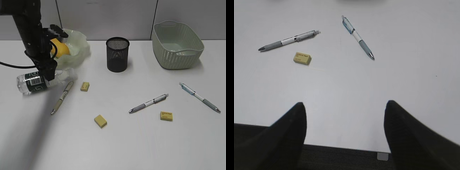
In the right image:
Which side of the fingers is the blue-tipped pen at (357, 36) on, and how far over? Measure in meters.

0.034 meters right, approximately.

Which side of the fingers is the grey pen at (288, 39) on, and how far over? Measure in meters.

0.127 meters left, approximately.

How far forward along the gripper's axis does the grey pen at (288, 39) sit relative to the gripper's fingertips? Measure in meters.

0.311 meters forward.

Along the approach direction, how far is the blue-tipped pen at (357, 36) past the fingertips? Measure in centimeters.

Something like 31.1 centimeters.

